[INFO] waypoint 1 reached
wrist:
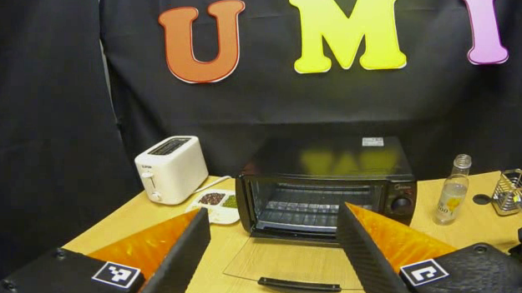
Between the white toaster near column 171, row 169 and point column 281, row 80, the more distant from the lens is point column 281, row 80.
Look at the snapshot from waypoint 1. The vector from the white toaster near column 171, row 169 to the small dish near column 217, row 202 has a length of 148 millimeters.
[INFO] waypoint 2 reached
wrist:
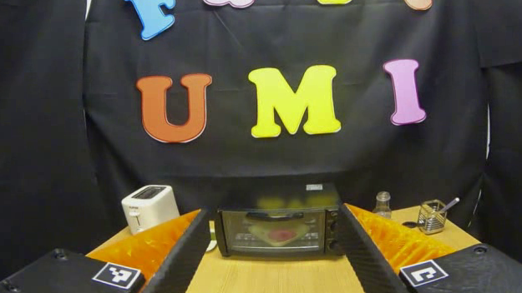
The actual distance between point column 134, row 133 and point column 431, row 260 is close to 1033 millimeters.
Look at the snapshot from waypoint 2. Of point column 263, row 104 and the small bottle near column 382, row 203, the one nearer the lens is the small bottle near column 382, row 203.
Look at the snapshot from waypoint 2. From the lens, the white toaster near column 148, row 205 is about 725 millimeters away.
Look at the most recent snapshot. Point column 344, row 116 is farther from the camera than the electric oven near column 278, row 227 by 304 millimeters.
